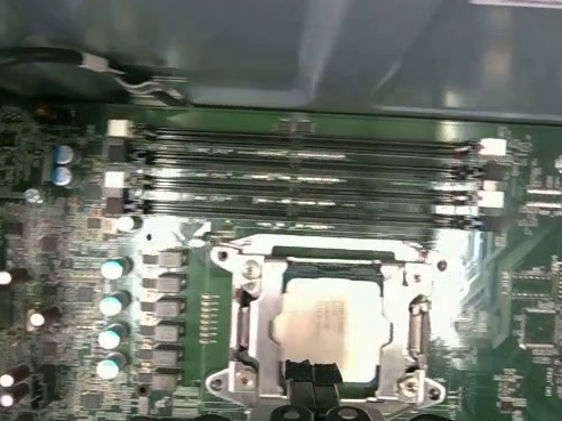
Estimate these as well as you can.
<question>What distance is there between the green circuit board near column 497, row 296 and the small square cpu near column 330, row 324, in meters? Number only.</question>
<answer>0.076</answer>
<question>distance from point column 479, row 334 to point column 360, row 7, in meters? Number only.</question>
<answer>0.157</answer>
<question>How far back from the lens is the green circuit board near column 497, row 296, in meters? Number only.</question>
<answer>0.198</answer>
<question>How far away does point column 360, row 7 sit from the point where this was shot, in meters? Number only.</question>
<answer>0.100</answer>
